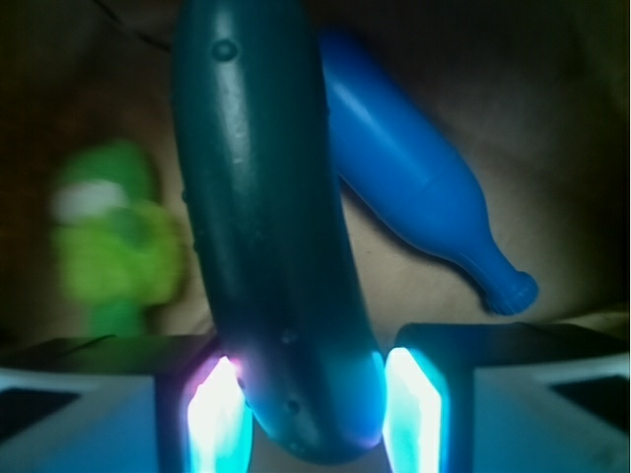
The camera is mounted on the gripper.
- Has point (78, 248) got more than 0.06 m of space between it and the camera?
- yes
